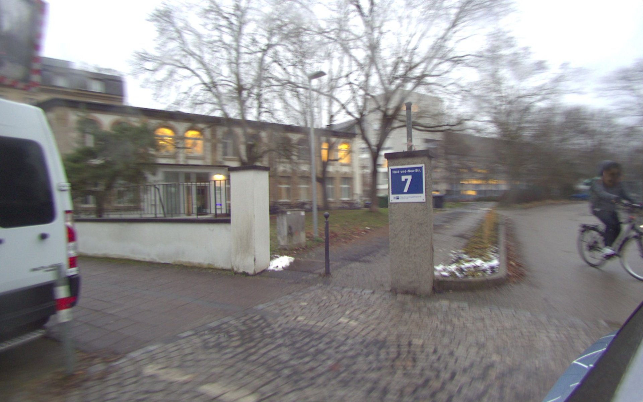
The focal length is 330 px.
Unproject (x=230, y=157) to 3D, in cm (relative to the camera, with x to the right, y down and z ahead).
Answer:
(-716, -313, 2749)

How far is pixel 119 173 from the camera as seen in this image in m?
17.1

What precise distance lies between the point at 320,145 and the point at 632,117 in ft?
83.9

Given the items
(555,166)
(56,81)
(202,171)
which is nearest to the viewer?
(56,81)

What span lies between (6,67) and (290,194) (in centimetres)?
2840

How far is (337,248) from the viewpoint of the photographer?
8277 millimetres

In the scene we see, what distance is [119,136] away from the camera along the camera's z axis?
17889 mm

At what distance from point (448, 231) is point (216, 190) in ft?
24.7

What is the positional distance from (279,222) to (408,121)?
4.37 meters

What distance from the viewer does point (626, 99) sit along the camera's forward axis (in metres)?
26.0

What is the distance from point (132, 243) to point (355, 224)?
317 inches

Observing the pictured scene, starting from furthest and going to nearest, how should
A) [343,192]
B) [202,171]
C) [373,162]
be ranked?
[373,162] → [343,192] → [202,171]

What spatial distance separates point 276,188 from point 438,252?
2323 cm

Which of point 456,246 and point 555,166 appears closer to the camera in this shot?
point 456,246

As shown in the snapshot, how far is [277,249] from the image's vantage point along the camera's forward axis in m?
8.03

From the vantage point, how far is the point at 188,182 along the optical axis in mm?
23797

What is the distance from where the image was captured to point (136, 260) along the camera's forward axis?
7.77 meters

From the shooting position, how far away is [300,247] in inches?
326

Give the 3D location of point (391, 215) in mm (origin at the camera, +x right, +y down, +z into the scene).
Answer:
(1065, 247, 4743)

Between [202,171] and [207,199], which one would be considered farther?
[202,171]

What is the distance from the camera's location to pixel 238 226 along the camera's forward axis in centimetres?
619

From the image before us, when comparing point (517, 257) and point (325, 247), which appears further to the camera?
point (325, 247)

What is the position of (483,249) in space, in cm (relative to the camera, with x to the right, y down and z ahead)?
(345, 105, 691)
